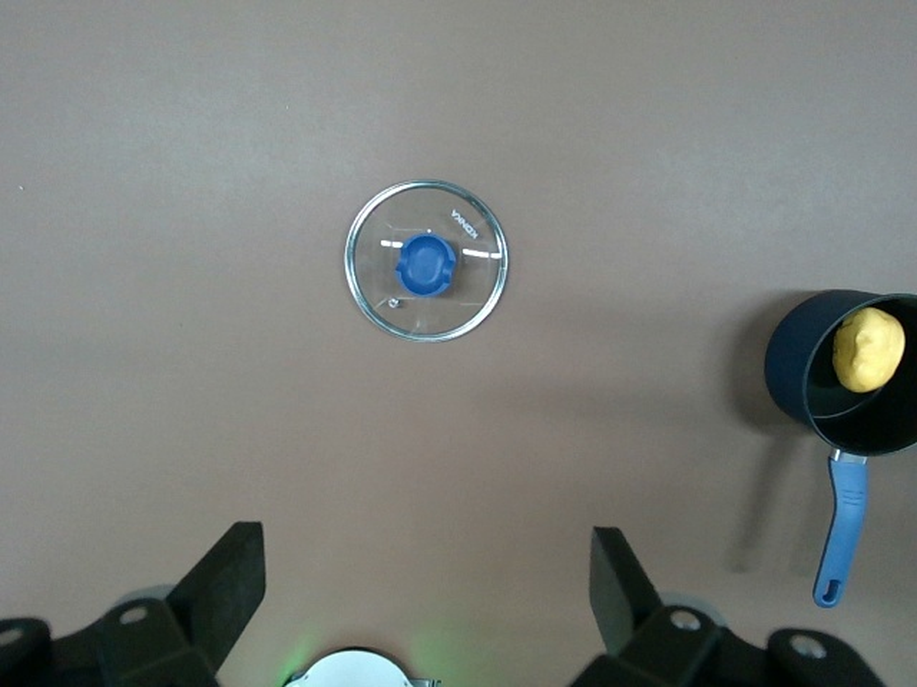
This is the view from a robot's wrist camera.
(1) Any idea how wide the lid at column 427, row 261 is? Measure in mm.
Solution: 172 millimetres
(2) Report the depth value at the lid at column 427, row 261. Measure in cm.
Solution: 53.7 centimetres
